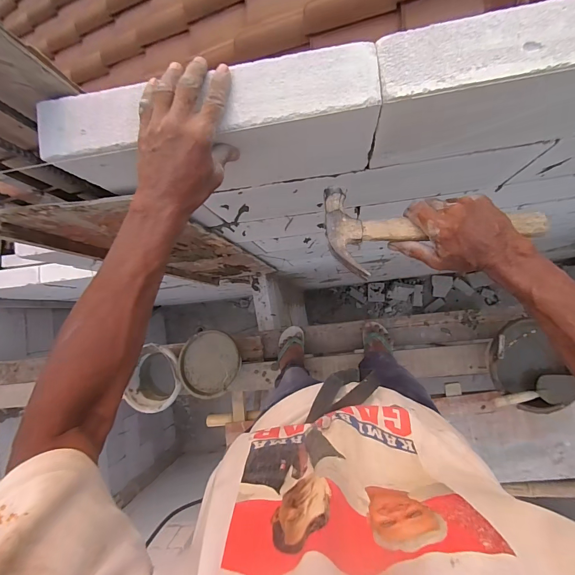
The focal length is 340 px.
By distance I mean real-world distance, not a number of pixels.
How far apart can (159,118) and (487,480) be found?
1.626ft

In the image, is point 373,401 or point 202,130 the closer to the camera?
point 202,130

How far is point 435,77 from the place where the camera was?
367mm

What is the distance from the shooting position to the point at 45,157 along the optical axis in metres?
0.425

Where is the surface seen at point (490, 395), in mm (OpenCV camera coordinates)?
(736, 392, 1247)

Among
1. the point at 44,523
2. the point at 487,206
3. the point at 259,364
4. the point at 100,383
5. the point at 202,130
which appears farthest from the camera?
the point at 259,364

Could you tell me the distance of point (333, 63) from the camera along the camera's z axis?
381 millimetres

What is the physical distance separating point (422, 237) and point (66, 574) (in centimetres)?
45.5

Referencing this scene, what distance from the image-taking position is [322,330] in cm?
142.5

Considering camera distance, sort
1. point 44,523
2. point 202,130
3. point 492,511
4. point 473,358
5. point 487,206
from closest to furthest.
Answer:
point 44,523 → point 492,511 → point 202,130 → point 487,206 → point 473,358

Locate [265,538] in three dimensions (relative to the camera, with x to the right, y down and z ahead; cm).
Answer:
(-1.4, 16.3, 22.4)

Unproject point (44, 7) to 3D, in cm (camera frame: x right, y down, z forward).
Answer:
(-121.2, -139.5, 171.6)

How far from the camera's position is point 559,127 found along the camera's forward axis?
48.7cm

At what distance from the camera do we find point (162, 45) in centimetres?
133.3

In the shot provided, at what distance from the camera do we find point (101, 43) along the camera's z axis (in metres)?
1.503

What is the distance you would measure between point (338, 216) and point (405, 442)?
27.7 centimetres

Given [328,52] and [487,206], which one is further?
[487,206]

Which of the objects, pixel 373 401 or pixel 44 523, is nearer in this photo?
pixel 44 523

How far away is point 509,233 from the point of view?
16.22 inches

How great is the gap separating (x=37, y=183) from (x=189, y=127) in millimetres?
379

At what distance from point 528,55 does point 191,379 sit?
4.185 ft

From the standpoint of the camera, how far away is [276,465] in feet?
1.019

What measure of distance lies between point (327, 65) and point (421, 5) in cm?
75.4
